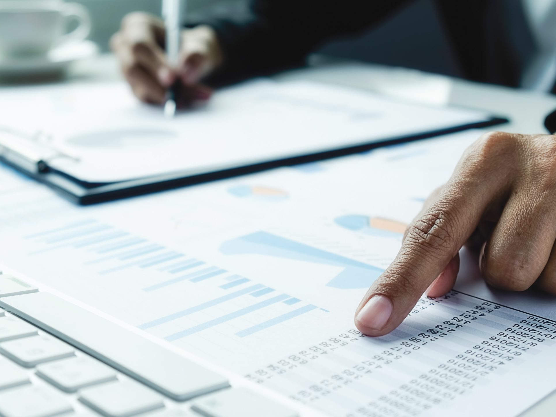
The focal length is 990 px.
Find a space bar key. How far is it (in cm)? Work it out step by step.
Location: (115, 346)
Edge pixels: (2, 297), (227, 386)
Span in the image = sqrt((227 - 2)^2 + (386 - 297)^2) = 242 px
Physical span ≈ 9.9 cm
Distance from the camera = focal length * physical span / span in the image = 990 * 9.9 / 242 = 40.5 cm
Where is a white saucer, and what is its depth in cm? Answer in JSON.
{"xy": [18, 65], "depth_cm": 83.3}
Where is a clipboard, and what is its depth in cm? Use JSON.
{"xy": [104, 192], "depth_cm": 54.3}
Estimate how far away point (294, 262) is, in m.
0.478
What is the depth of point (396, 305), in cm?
42.7
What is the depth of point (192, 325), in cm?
42.7
